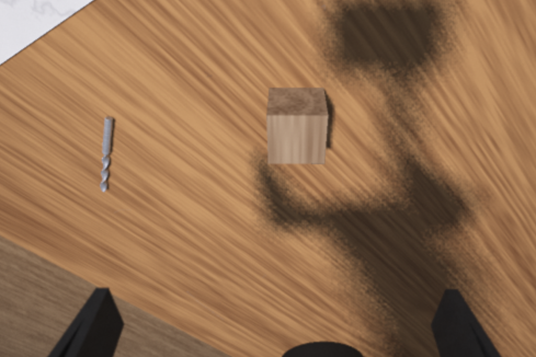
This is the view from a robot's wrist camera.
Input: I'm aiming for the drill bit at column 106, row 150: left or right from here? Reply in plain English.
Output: To reach the drill bit at column 106, row 150, the hand has to go left.
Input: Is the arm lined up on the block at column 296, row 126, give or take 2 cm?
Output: yep
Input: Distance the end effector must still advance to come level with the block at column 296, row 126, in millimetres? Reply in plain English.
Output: In the gripper's forward direction, the gap from the tips to the block at column 296, row 126 measures 102 mm.
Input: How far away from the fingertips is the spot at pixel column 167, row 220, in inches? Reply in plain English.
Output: Right now, the spot at pixel column 167, row 220 is 7.6 in from the gripper tips.
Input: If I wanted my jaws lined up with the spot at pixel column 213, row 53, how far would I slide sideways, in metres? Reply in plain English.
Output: The left-right offset of the spot at pixel column 213, row 53 with respect to the end effector is 0.037 m left.
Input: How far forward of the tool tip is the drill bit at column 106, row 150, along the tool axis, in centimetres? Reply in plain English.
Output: The gripper's remaining advance to be level with the drill bit at column 106, row 150 is 12.9 cm.
